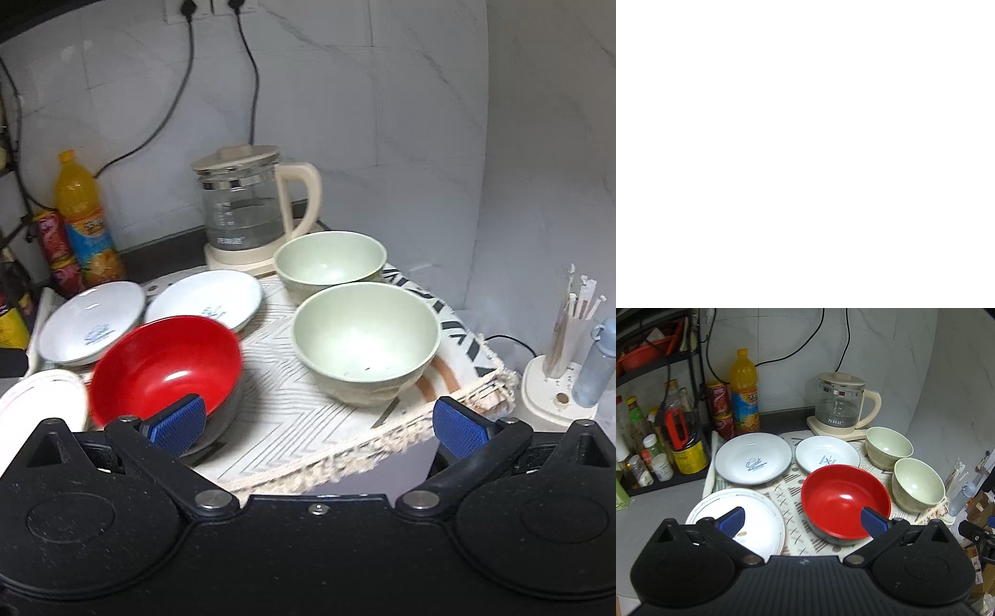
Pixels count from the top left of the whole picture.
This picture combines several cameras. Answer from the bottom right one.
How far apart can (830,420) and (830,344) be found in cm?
29.8

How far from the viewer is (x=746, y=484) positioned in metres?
0.40

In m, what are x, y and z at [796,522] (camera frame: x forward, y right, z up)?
(0.355, -0.014, -0.116)

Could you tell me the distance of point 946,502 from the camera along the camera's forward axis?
1.353 ft

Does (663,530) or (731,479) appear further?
(731,479)

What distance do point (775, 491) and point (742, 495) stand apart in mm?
80

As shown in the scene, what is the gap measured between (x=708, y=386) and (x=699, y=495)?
12.30 inches

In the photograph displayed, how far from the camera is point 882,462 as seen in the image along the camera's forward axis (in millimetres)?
459

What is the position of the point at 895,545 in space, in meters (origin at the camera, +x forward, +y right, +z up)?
(0.074, 0.047, -0.040)

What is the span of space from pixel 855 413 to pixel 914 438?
2.646 ft

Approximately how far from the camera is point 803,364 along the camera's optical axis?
54.7cm

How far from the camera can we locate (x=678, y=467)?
0.39 meters

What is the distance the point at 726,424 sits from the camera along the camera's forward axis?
19.98 inches

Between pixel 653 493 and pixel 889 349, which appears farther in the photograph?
pixel 889 349

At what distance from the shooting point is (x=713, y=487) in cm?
38.5

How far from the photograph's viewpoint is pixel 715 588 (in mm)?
41

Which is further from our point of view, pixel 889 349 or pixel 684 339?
pixel 889 349
